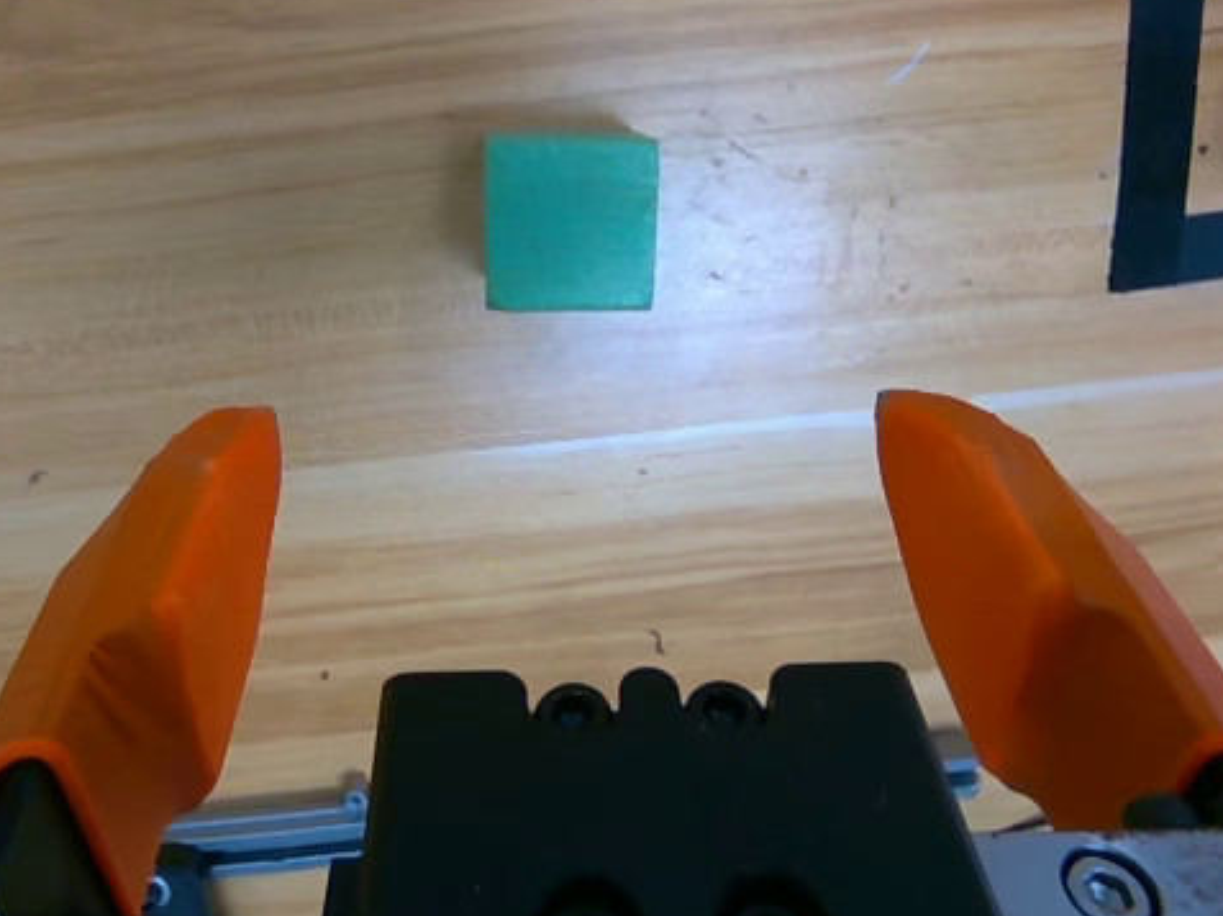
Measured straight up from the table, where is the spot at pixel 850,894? 23 centimetres
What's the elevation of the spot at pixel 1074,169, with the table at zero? 0 centimetres
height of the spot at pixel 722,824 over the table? 23 centimetres
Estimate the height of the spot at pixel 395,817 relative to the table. 23 centimetres
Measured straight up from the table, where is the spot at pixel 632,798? 23 centimetres
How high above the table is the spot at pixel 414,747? 22 centimetres
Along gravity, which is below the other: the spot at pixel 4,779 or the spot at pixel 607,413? The spot at pixel 607,413
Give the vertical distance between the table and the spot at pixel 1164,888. 22 centimetres
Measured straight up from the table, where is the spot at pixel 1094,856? 22 centimetres
